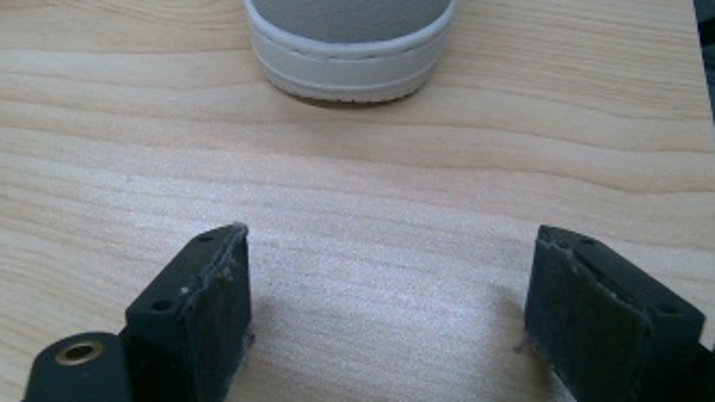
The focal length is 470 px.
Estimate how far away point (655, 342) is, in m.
0.06
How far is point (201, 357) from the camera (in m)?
0.07
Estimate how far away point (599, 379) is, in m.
0.07
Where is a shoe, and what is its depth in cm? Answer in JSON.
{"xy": [346, 37], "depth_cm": 11.6}
